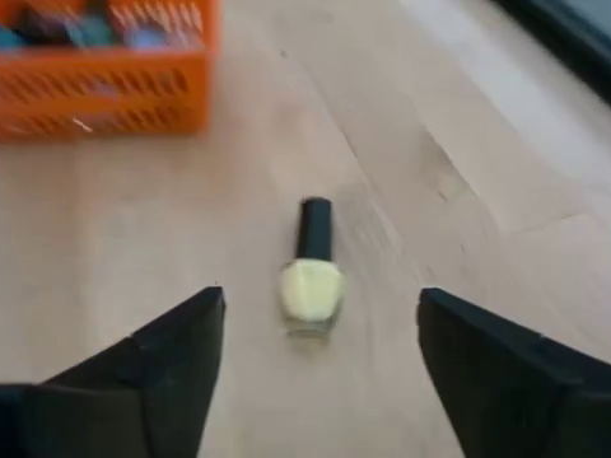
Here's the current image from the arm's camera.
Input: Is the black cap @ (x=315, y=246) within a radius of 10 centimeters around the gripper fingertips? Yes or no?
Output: Yes.
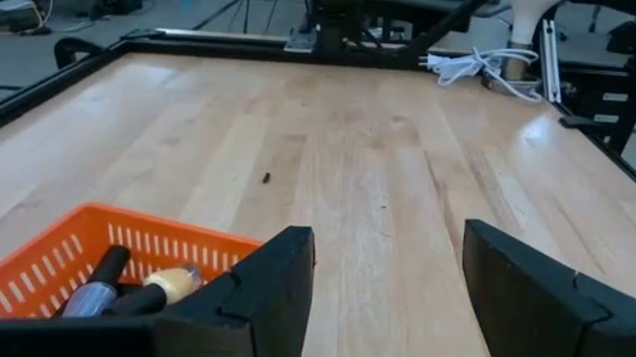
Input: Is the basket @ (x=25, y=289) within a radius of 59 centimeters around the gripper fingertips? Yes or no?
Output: Yes.
